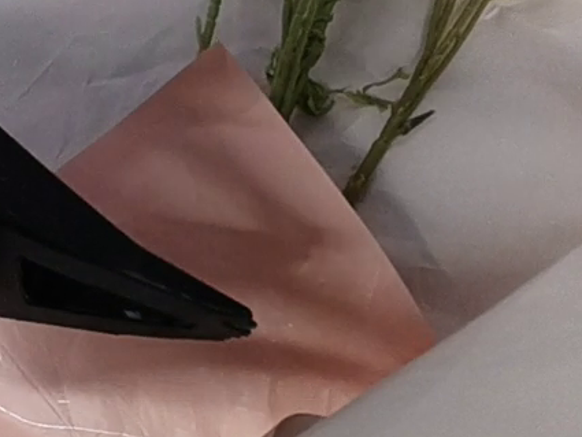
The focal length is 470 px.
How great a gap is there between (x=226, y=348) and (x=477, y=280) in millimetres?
99

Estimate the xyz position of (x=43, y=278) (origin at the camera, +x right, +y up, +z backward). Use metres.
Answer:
(-0.064, -0.015, -0.110)

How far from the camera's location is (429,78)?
0.629 ft

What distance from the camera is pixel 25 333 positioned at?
0.184 metres

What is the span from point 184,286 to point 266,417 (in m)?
0.092

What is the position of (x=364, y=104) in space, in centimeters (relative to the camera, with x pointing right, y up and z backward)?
(3.1, 4.8, -19.6)

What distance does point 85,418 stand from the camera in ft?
0.590

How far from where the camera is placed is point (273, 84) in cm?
19.2

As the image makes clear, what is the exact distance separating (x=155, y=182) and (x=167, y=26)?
111 mm

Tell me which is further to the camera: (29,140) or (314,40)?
(29,140)

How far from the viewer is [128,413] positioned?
17.7cm

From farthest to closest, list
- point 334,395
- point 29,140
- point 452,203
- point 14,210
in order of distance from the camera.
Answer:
point 29,140 → point 452,203 → point 334,395 → point 14,210

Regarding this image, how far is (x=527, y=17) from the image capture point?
0.614 feet

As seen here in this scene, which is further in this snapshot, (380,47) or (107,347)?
(380,47)

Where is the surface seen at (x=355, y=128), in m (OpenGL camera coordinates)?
(0.027, 0.038, -0.195)

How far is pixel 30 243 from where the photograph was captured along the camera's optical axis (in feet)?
0.267

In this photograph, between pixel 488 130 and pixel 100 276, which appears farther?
pixel 488 130

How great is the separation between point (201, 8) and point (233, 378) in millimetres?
187

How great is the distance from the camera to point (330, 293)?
16.1cm

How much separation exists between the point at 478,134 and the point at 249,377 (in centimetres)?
13.2

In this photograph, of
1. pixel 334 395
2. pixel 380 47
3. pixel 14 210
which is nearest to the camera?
pixel 14 210

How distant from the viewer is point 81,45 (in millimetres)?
254
